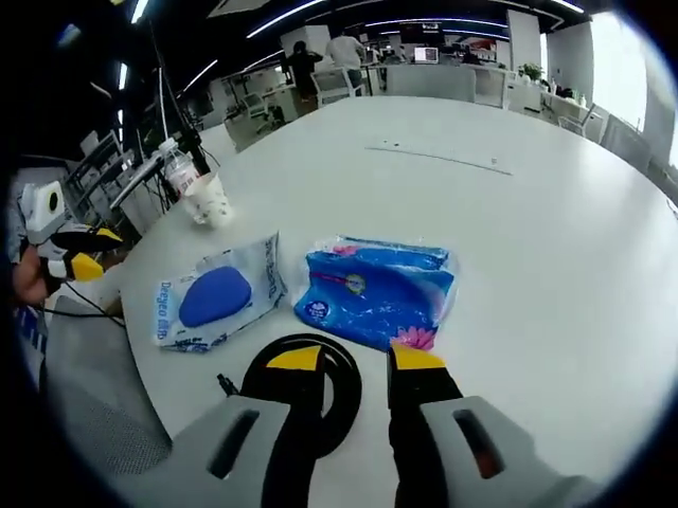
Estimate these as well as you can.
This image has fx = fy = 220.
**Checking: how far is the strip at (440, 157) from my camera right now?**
356 mm

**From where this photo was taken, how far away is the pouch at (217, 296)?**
220 mm

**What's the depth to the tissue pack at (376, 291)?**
190 mm

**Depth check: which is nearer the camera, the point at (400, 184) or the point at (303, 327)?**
the point at (303, 327)

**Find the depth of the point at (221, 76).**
3464 mm

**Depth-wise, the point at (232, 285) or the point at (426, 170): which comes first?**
the point at (232, 285)

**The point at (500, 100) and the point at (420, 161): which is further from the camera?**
the point at (500, 100)

